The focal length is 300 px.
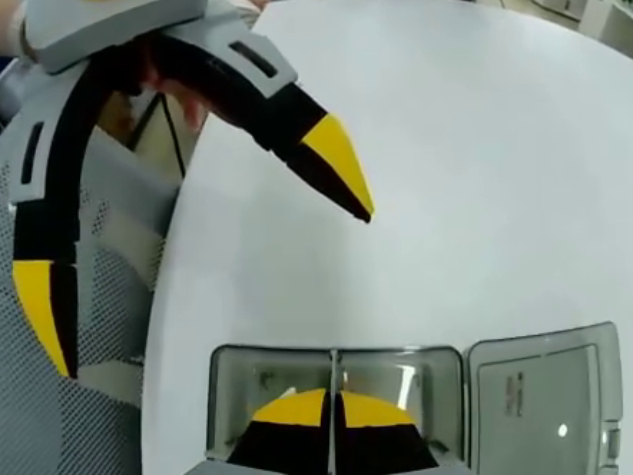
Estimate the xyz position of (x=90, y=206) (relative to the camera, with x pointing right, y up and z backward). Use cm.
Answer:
(-16.7, 2.6, -17.9)

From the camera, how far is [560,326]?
0.146 m

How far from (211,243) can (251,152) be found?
8.9 centimetres

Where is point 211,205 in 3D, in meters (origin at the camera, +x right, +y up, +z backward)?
(-0.083, 0.026, -0.229)

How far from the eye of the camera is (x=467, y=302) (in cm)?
16.6

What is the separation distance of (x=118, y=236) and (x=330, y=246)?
163 millimetres

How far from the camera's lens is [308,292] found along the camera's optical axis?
0.184 metres

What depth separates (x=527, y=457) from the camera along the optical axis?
0.096 metres

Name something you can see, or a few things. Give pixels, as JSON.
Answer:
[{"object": "thin clear divider", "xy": [332, 368]}]

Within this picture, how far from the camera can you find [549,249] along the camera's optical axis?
0.565 ft

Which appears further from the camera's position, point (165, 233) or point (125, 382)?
point (165, 233)

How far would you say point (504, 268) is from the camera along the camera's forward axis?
172mm

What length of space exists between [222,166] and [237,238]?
0.076 m

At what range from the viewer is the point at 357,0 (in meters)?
0.422

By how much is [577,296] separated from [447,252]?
109 millimetres

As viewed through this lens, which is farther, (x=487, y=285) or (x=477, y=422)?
(x=487, y=285)

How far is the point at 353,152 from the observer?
12.6 centimetres

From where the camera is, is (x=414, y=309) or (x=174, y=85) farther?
(x=414, y=309)
